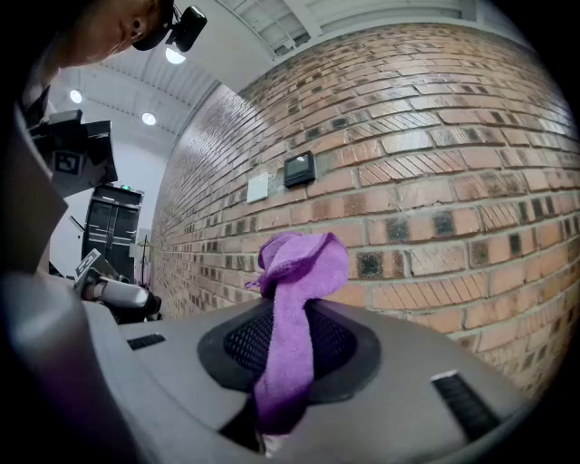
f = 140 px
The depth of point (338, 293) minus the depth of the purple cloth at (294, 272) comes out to 163 mm.
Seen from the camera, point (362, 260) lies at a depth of 243 mm.
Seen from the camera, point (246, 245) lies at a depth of 439 mm.
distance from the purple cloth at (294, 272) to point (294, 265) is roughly 6 mm
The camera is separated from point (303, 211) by 335 mm.
